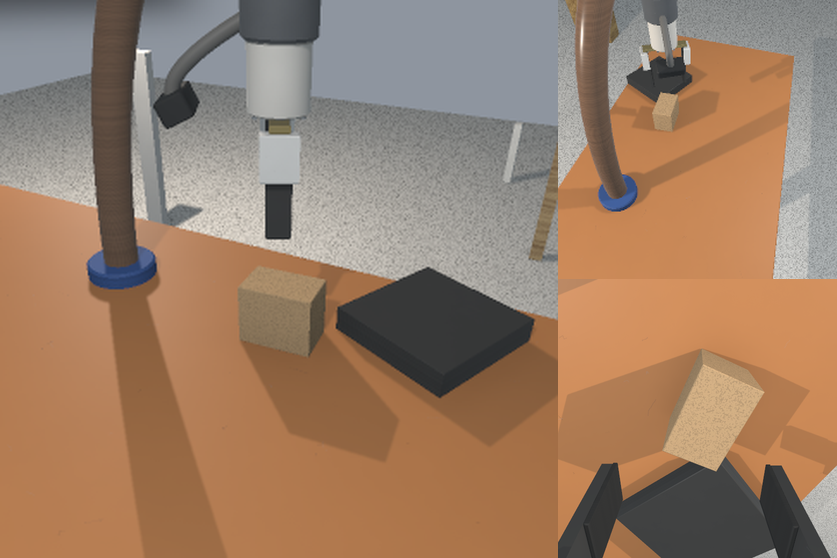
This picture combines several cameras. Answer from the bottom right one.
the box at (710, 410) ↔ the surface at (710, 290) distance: 112mm
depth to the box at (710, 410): 196mm
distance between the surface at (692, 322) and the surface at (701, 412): 94mm
